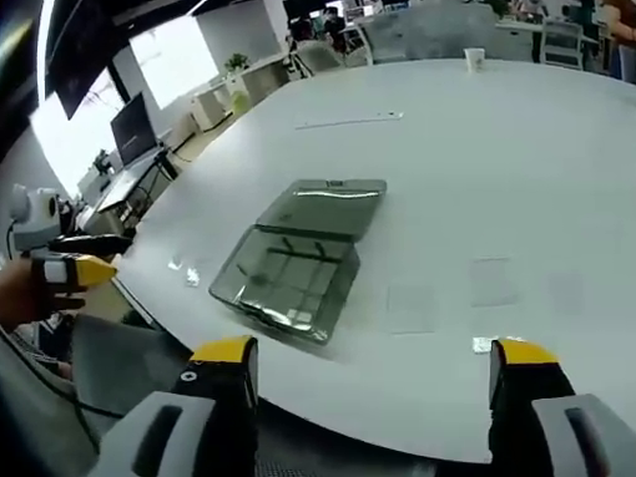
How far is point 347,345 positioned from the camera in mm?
252

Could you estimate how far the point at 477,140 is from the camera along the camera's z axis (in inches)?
15.12

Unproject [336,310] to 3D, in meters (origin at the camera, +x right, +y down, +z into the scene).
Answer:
(0.018, 0.076, 0.269)

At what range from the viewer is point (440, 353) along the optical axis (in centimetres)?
20.8

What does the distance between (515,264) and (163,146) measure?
3.497 ft

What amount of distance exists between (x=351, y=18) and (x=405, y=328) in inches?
131.03

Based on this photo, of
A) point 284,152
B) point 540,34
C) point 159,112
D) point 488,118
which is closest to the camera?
point 488,118

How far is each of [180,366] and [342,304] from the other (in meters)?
0.26

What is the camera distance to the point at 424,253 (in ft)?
0.94

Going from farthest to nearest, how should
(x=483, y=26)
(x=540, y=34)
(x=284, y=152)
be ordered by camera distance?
1. (x=540, y=34)
2. (x=483, y=26)
3. (x=284, y=152)

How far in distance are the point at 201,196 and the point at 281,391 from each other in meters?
0.54

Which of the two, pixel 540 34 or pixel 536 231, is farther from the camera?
pixel 540 34

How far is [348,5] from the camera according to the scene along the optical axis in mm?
2418

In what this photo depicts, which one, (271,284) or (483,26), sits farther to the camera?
(483,26)

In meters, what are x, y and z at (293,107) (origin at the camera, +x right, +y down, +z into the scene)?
(-0.101, -0.462, 0.856)

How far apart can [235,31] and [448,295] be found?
6.15 metres

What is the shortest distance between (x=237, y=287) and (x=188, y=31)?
5.63 metres

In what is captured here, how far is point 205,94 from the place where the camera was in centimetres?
389.5

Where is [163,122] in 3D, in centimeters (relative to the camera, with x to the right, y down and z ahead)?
(-287.5, -199.0, 383.3)

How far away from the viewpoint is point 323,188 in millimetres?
407

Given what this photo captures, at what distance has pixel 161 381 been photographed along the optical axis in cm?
26.1

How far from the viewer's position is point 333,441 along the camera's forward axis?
0.20 meters

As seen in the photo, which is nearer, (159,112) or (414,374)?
(414,374)
